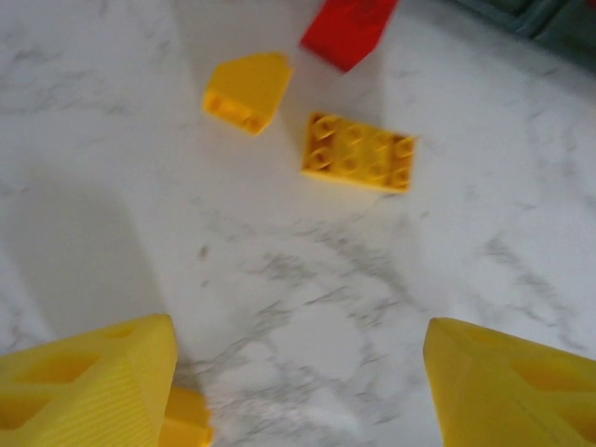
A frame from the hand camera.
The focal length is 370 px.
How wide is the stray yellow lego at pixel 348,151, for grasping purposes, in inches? 1.2 inches
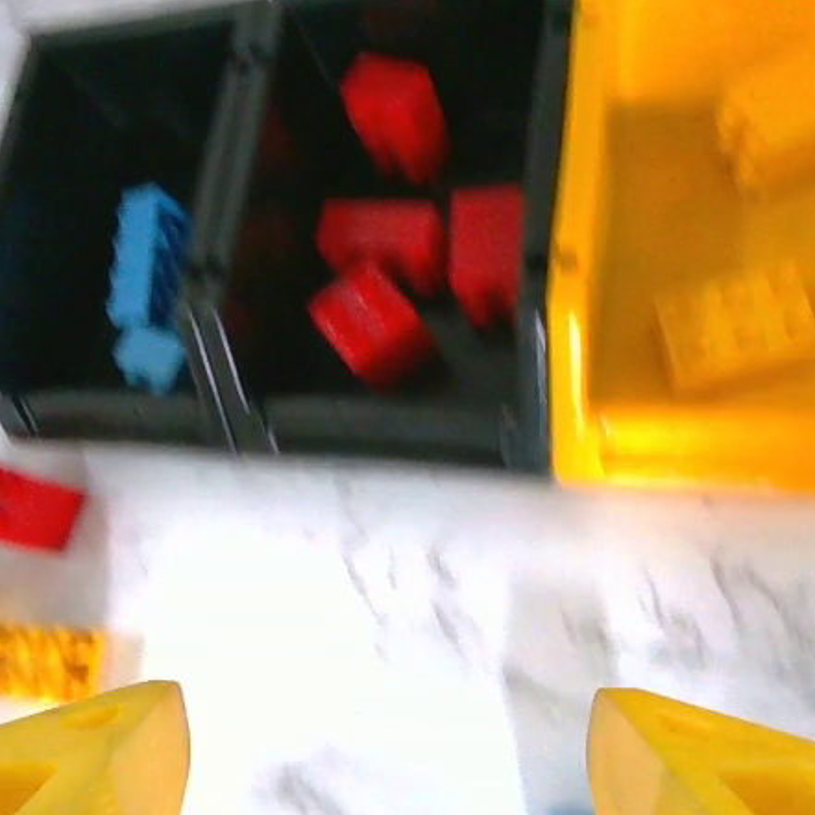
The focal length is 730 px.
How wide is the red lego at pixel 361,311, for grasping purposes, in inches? 1.2 inches
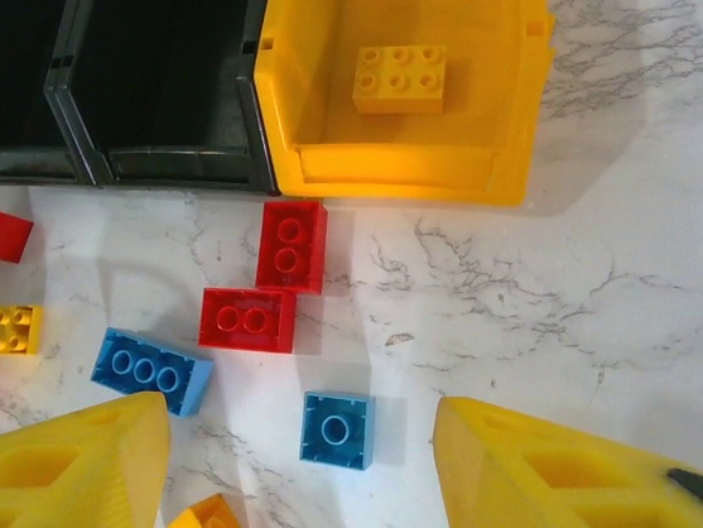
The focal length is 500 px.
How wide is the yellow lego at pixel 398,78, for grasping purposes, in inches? 1.8 inches
